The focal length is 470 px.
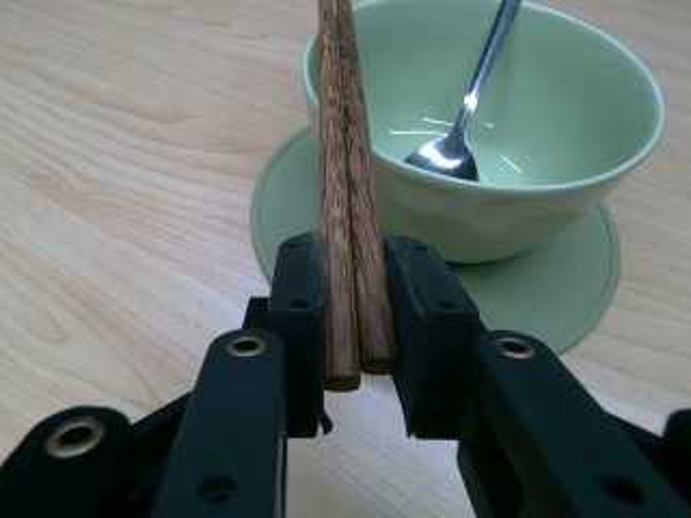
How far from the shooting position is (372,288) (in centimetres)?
9.3

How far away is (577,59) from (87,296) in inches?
8.53

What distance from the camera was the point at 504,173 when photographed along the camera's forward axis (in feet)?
0.732

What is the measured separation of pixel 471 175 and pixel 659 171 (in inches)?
4.74

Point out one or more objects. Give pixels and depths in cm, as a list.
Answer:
- green bowl [551, 141]: 20.7 cm
- chopsticks [348, 195]: 11.2 cm

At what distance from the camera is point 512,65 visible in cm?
21.0

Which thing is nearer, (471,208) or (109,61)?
(471,208)

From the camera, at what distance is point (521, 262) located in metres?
0.198

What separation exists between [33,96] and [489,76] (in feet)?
0.817

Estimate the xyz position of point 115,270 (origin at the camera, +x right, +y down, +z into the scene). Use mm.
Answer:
(-95, 5, 188)

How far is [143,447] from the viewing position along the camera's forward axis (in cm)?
6.0

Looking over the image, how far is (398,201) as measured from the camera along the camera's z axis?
0.146 m

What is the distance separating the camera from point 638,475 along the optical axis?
0.051 m

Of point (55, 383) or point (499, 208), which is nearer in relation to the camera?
point (499, 208)

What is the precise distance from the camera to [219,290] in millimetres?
186

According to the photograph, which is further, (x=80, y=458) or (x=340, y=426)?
(x=340, y=426)

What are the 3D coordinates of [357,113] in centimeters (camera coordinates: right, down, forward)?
(0.3, -4.2, 13.7)

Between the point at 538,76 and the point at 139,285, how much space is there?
0.622 feet
